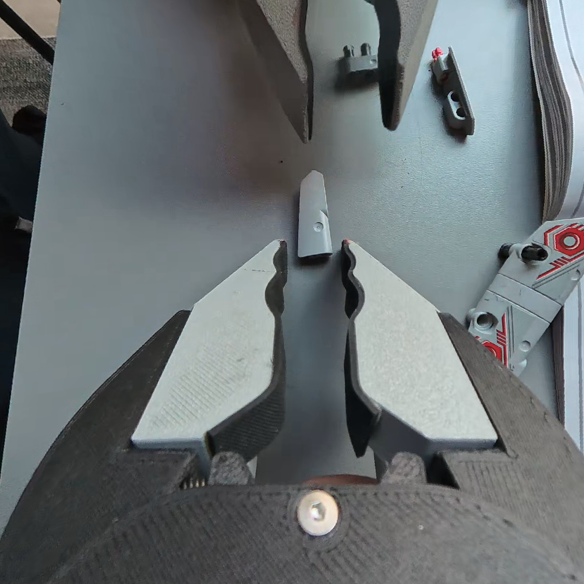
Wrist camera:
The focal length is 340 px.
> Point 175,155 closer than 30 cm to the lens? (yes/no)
yes
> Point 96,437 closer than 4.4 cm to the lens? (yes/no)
no
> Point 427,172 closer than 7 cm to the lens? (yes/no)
no
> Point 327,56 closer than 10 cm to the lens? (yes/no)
no
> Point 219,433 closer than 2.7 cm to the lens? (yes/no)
no
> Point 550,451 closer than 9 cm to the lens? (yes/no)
yes
